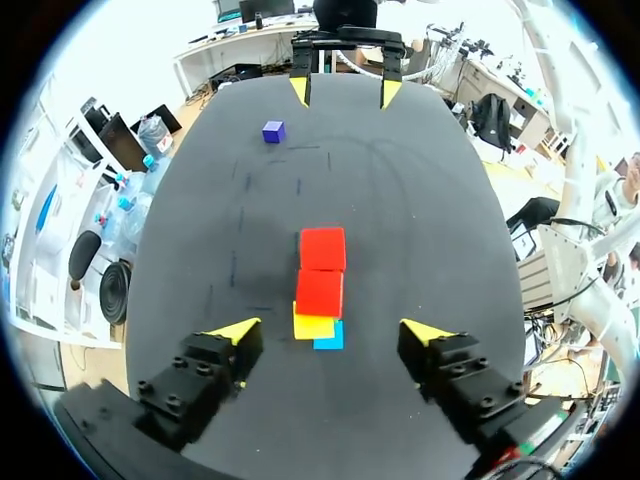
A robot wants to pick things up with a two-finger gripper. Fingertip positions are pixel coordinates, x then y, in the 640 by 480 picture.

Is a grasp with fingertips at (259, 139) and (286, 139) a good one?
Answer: Yes

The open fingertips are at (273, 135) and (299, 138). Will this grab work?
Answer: No

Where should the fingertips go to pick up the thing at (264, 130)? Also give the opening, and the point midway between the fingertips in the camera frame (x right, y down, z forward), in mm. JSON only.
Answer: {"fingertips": [[261, 135], [288, 135]], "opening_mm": 54, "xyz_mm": [-101, -202, 344]}

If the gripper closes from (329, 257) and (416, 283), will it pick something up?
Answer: No

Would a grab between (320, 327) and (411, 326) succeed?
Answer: No

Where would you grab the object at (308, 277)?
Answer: [[289, 278], [355, 282]]

